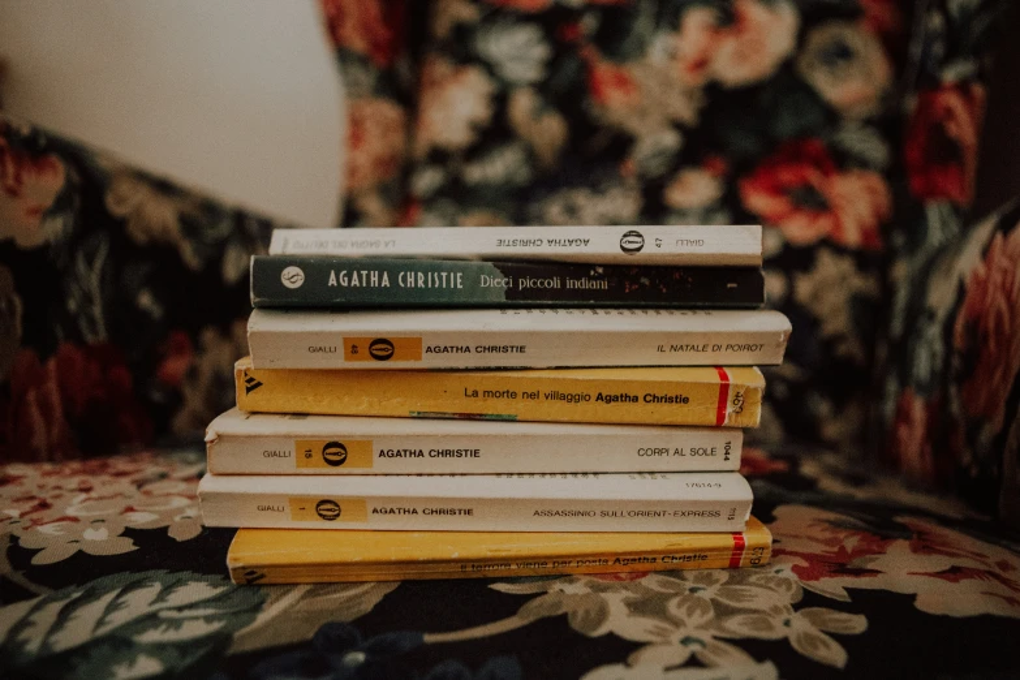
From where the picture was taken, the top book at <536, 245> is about 9 in away.
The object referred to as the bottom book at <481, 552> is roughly 7 in long.
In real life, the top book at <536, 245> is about 7 in long.
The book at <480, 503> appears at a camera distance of 9 in.
